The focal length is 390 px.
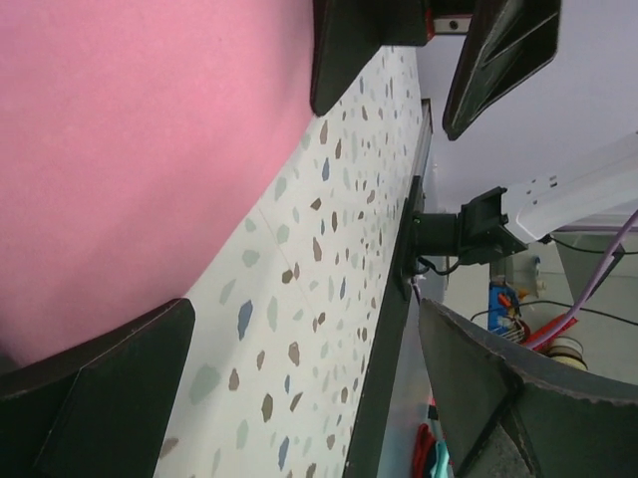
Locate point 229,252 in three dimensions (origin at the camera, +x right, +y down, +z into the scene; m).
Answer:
(-0.045, 0.005, 0.182)

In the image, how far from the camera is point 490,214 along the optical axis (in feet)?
1.623

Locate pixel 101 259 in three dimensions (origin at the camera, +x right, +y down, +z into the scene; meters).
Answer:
(-0.070, 0.005, 0.120)

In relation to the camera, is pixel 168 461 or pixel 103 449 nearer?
pixel 103 449

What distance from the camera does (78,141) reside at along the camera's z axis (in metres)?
0.112

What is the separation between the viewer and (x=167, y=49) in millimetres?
141

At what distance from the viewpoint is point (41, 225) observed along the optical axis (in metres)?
0.104

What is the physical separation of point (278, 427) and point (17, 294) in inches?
6.78

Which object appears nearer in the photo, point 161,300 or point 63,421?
point 63,421

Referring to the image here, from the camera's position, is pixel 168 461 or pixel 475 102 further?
pixel 475 102

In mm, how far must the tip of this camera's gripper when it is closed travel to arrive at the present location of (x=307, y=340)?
125

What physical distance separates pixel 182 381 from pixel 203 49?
0.136 meters

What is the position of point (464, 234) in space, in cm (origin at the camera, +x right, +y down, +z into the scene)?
(18.7, -1.0, 52.3)

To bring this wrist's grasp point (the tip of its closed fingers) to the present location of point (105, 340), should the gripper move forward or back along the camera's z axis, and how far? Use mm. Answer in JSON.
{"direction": "back", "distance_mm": 50}

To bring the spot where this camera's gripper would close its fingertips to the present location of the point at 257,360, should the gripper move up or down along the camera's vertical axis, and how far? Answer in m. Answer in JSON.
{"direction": "down", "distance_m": 0.039}

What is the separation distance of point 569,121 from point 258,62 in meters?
0.683

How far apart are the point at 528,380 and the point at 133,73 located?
143 millimetres

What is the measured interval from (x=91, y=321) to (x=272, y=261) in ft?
0.363

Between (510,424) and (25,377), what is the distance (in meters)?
0.097

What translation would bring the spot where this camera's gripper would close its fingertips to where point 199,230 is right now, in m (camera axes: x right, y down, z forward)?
(-0.044, -0.029, 0.014)

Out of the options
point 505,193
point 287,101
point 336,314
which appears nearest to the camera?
point 287,101

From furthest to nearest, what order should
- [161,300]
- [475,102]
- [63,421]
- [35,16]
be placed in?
[475,102]
[161,300]
[35,16]
[63,421]

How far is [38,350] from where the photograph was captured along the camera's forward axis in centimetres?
10.4

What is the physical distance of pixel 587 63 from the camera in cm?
60.1

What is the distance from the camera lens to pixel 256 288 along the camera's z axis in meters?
0.205

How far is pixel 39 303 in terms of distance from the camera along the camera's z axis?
0.104 m

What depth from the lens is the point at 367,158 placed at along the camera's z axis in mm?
383
